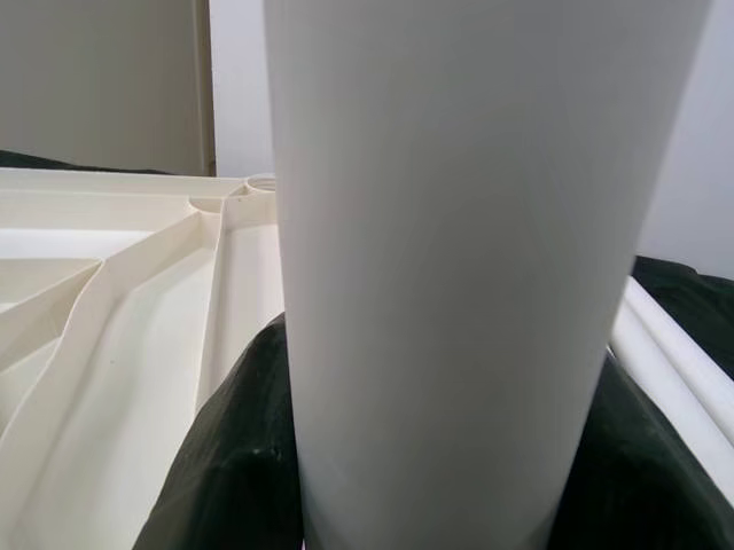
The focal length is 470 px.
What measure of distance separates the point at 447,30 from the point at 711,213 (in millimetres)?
465

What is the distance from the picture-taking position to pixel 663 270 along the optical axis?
0.423 m

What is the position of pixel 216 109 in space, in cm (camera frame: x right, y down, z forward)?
(-14.8, -15.7, 45.2)

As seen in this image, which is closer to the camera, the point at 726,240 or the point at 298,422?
the point at 298,422

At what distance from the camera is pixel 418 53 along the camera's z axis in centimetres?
4.2

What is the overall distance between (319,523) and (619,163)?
0.057 meters

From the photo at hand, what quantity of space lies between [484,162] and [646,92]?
0.70 inches

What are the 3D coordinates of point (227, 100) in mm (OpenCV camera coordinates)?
(-136, -164, 448)

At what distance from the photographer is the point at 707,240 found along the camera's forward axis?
0.410m

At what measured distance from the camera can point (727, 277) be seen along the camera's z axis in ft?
1.375

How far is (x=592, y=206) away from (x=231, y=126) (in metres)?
0.453

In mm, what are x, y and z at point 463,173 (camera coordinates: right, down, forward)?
(10, -10, 46)

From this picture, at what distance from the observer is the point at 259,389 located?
0.062 metres

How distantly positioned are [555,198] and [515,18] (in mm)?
18

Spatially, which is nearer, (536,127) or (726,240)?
(536,127)

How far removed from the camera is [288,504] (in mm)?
59

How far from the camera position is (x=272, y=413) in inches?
2.32

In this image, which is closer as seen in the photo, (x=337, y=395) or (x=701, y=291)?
(x=337, y=395)

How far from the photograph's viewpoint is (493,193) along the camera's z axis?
0.153 ft

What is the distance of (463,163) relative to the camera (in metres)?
0.046
